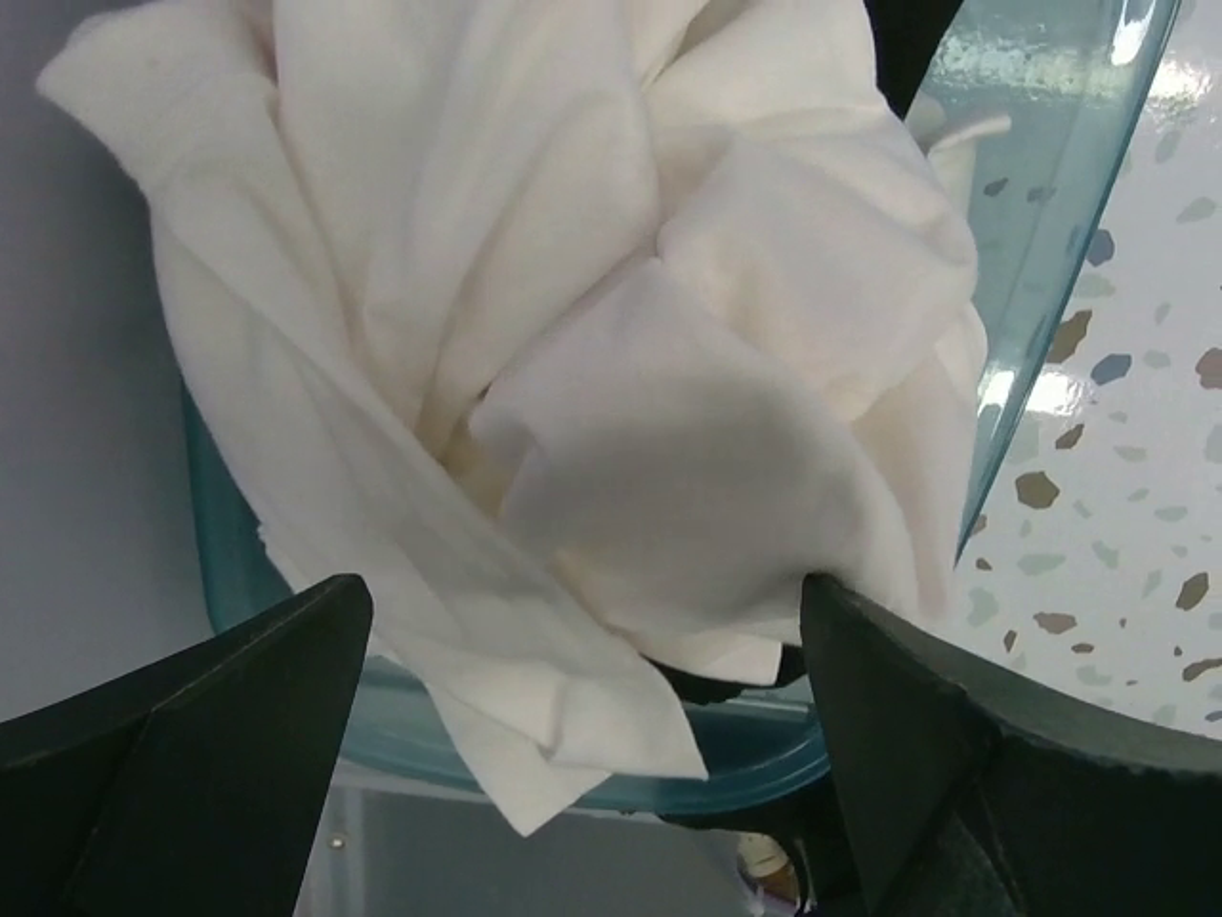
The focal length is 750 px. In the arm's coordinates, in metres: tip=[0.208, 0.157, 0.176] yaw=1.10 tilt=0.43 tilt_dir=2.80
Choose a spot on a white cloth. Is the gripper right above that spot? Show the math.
White cloth: pixel (587, 262)
Where the gripper would land: (588, 550)
Error right in the image ≈ 0.000 m
Error up in the image ≈ 0.060 m
Image right, in the arm's axes = (cos(yaw), sin(yaw)) = (cos(1.10), sin(1.10)) = (0.454, 0.891)
Image up, in the arm's axes = (-sin(yaw), cos(yaw)) = (-0.891, 0.454)
Move = error right · image right + error up · image up = 0.000 · (0.454, 0.891) + 0.060 · (-0.891, 0.454) = (-0.053, 0.027) m
New position = tip + move = (0.208, 0.157) + (-0.053, 0.027) = (0.155, 0.184) m
Length of the move = √((-0.053)² + 0.027²) = 0.059 m
Lined up (within 0.02 m)? 0.059 ≥ 0.02, so no
